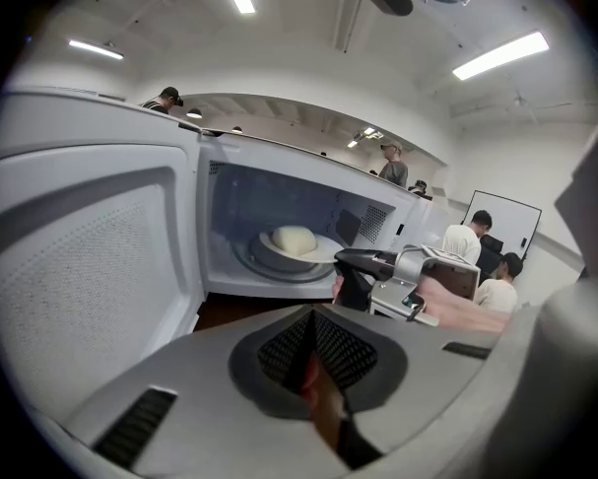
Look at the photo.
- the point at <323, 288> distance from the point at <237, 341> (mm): 221
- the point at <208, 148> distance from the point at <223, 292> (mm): 206
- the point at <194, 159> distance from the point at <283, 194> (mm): 313
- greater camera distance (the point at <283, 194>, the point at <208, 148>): point at <283, 194>
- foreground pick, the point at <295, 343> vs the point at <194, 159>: point at <295, 343>
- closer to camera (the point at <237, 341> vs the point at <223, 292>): point at <237, 341>
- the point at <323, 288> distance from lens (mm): 265
